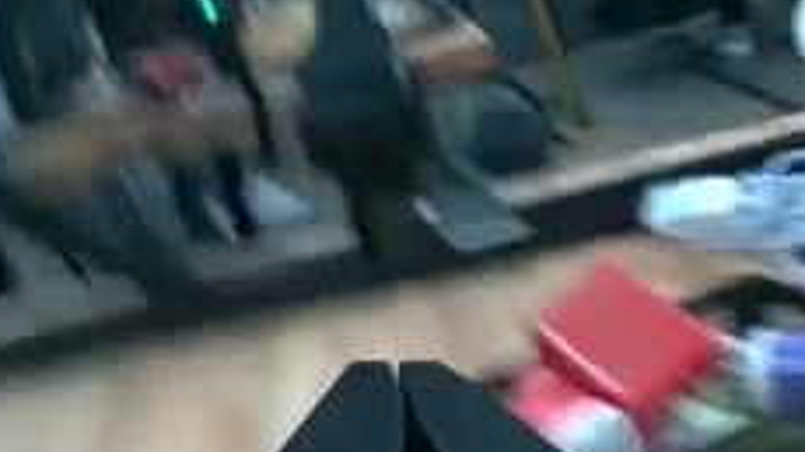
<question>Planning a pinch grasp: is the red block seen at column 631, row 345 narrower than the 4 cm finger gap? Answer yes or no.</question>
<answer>no</answer>
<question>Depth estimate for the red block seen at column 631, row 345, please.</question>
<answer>about 42.4 cm</answer>
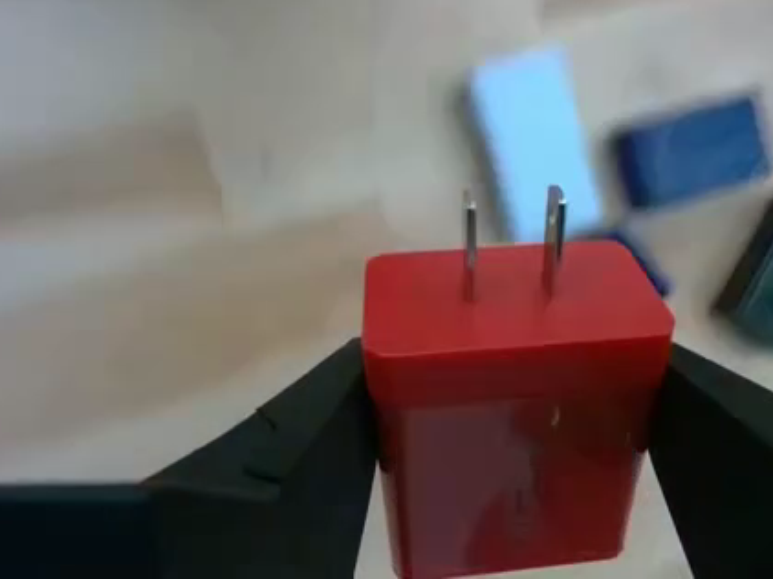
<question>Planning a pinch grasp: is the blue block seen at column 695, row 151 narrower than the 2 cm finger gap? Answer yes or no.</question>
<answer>no</answer>
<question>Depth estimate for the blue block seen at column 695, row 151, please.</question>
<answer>about 22.1 cm</answer>
